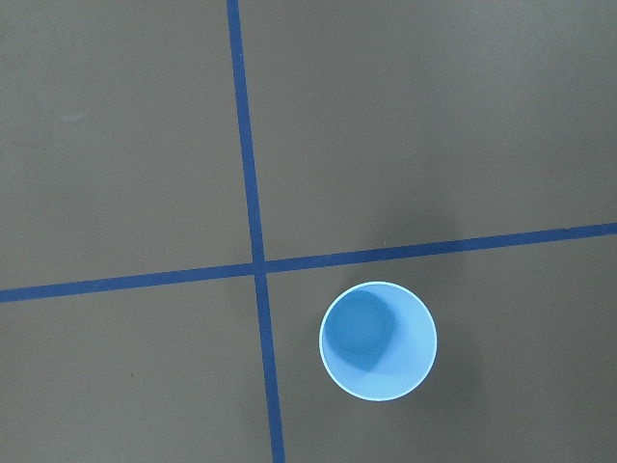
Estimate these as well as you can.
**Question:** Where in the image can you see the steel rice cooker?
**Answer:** no steel rice cooker in this image

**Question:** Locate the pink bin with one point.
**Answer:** not in the image

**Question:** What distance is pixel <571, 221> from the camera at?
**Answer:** about 39.3 cm

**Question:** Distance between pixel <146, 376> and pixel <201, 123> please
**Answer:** about 21.6 cm

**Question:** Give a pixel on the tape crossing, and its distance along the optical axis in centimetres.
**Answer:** <257, 264>, 37.7 cm

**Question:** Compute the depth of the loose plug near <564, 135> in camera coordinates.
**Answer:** loose plug not found

